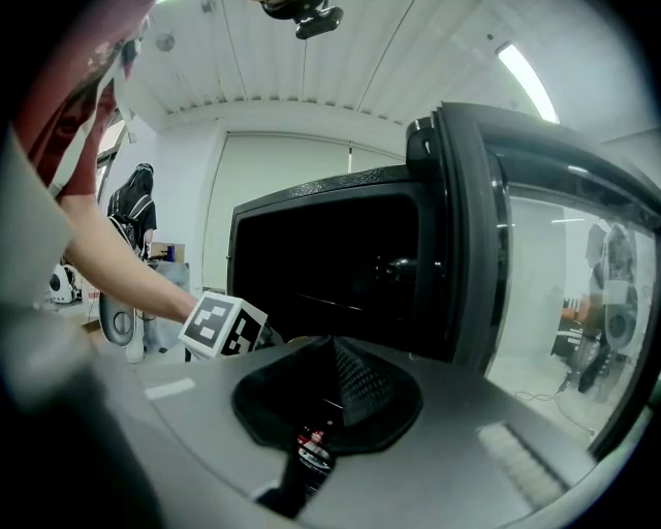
(1) From where this photo was taken, how far away is the spot at pixel [259, 194] (centimetres)? Tell me briefly.
Solution: Around 169.8 centimetres.
(2) Which sits further from the lens, the spot at pixel [296, 208] or the spot at pixel [434, 213]? Tell me briefly.
Solution: The spot at pixel [296, 208] is further away.
(3) Find which of the spot at pixel [263, 128] and the spot at pixel [425, 238] lies farther from the camera. Tell me briefly.
Solution: The more distant is the spot at pixel [263, 128].
